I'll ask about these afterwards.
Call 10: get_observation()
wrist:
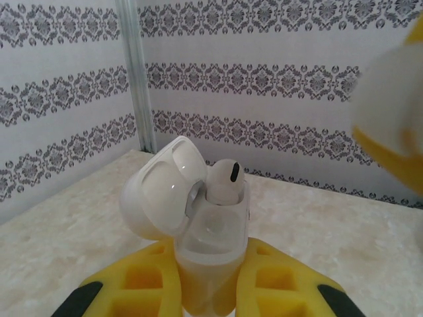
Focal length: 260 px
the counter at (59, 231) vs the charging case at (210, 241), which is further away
The counter is further away.

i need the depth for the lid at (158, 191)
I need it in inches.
Looks like 3.0 inches.

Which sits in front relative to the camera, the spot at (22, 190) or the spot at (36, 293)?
It's the spot at (36, 293).

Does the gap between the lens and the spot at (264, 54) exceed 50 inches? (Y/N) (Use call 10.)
N

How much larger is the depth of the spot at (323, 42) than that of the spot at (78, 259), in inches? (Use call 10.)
3.7 inches behind.

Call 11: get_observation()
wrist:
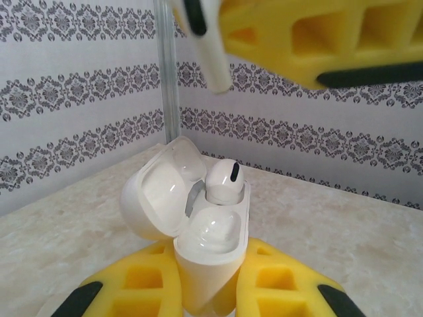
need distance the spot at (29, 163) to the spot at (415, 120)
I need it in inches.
The distance is about 30.3 inches.

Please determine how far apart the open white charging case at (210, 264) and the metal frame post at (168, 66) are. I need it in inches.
Approximately 30.1 inches.

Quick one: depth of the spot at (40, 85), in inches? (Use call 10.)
About 20.7 inches from the camera.

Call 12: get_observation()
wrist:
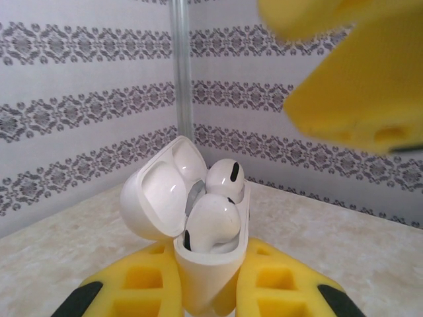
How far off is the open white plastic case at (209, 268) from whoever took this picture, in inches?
It's roughly 2.6 inches from the lens.

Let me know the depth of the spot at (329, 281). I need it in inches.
The camera is 2.5 inches from the spot at (329, 281).

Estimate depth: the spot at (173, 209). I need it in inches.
The camera is 3.1 inches from the spot at (173, 209).

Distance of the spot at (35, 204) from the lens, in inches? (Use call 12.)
The depth is 21.0 inches.

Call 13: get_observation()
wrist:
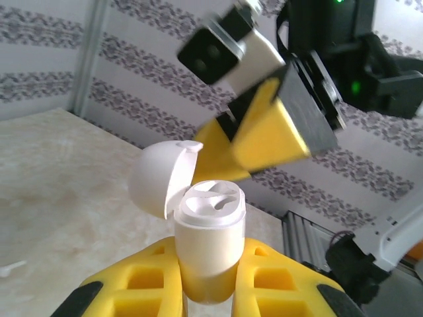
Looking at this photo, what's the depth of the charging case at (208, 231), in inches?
Somewhere near 2.6 inches.

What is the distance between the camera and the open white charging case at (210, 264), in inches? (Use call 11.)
I'd estimate 2.6 inches.

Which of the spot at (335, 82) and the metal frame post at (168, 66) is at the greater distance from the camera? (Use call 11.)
The more distant is the metal frame post at (168, 66).

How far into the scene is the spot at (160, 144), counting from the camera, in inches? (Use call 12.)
Approximately 31.1 inches.

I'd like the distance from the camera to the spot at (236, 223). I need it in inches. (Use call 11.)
3.3 inches, roughly.

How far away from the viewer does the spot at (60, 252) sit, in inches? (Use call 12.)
The depth is 17.5 inches.

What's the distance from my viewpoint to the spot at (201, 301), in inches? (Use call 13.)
Around 3.0 inches.

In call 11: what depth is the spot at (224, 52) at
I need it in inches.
2.2 inches.

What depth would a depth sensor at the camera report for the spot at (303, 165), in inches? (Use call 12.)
Maybe 25.7 inches.

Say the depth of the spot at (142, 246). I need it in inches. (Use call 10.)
That's 16.8 inches.

